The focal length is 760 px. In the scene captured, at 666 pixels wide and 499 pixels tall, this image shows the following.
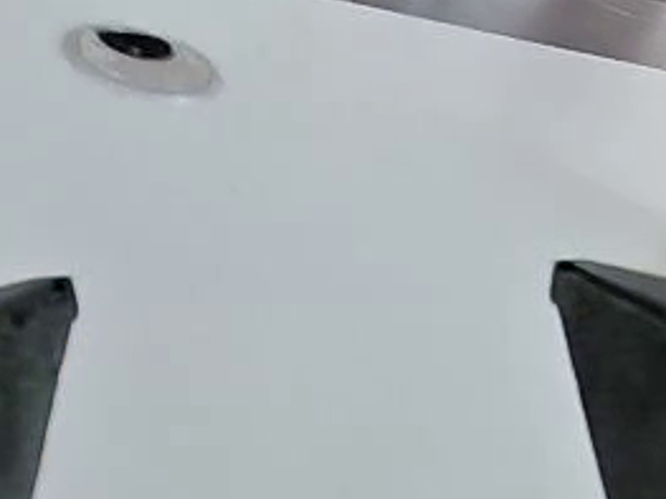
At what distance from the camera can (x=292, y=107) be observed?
0.348 metres

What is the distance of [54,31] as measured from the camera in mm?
318

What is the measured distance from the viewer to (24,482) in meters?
0.084

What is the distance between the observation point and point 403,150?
1.166 feet

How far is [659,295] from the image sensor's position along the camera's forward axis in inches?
3.12

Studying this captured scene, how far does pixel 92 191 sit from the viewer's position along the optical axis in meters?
0.239

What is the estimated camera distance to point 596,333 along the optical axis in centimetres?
8.9

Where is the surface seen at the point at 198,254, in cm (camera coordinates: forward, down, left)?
(23.2, 0.2, 4.1)

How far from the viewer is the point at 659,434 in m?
0.075

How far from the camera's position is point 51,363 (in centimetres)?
9.2

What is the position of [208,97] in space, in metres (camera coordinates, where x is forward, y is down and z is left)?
(0.323, -0.065, 0.053)
